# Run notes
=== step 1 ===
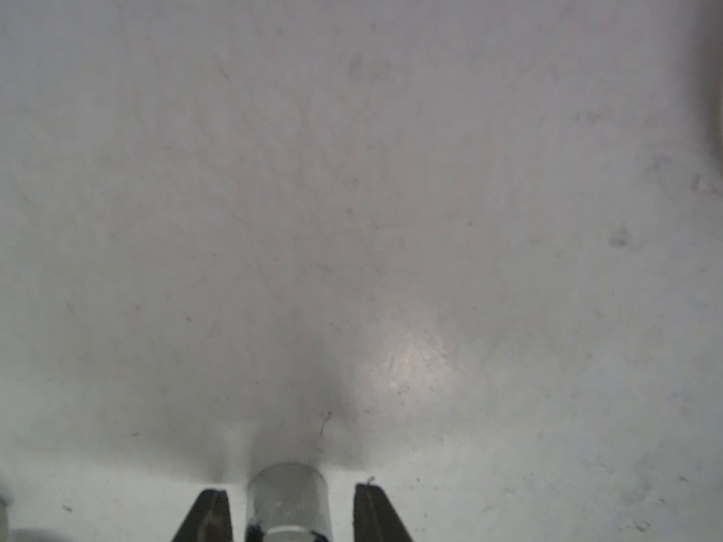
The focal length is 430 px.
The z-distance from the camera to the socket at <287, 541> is 8.7 centimeters.
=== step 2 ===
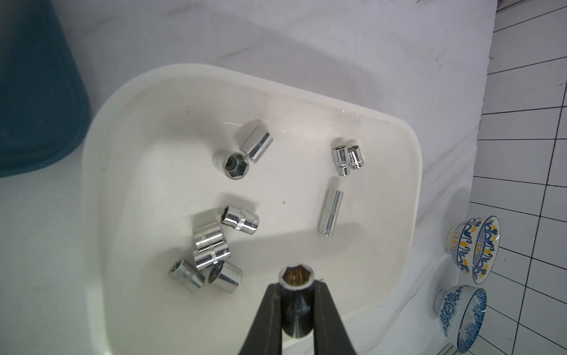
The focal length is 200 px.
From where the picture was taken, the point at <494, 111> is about 41.1 centimeters away.
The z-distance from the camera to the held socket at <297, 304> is 7.1 centimeters.
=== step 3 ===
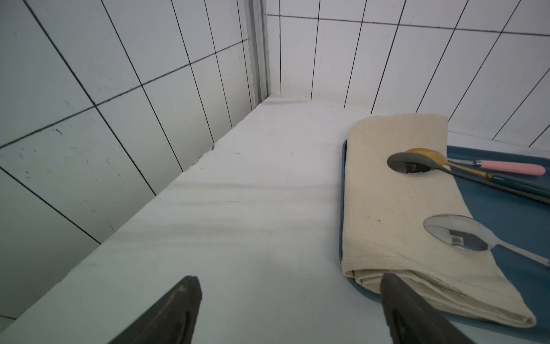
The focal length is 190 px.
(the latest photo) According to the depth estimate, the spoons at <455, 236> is 18.8 centimeters from the camera.
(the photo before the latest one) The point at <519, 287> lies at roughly 41.9 centimeters from the camera.
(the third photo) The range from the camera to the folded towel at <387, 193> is 22.7 centimeters.
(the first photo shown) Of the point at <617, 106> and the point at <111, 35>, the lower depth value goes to the point at <111, 35>.
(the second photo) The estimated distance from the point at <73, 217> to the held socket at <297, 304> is 15.0 centimeters.
